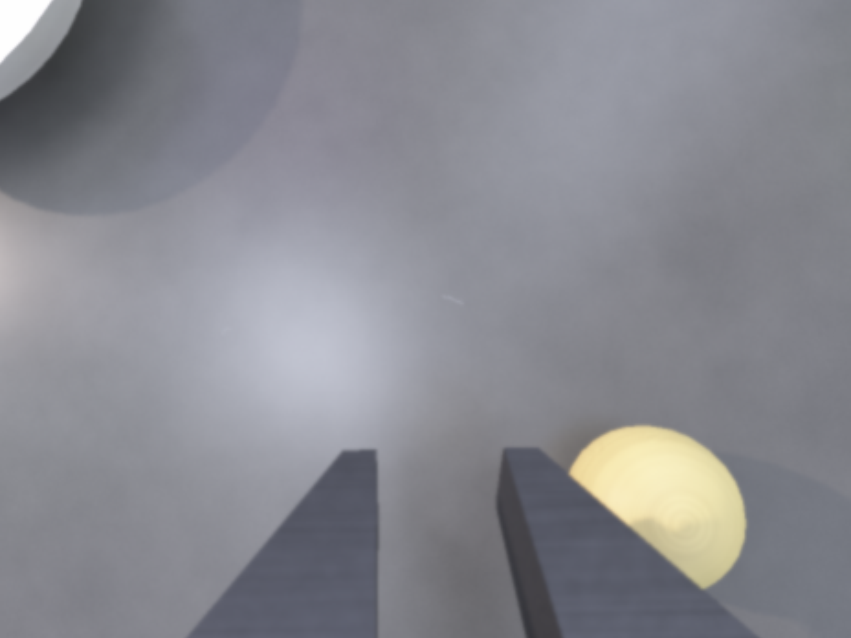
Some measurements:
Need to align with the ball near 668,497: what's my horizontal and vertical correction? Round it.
Right: 2 inches; down: 1 inch

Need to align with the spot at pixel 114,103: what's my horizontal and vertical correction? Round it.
Left: 4 inches; up: 2 inches

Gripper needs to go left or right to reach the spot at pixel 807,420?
Right

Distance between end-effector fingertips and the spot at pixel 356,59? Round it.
About 6 inches

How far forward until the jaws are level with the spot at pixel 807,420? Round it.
About 2 inches

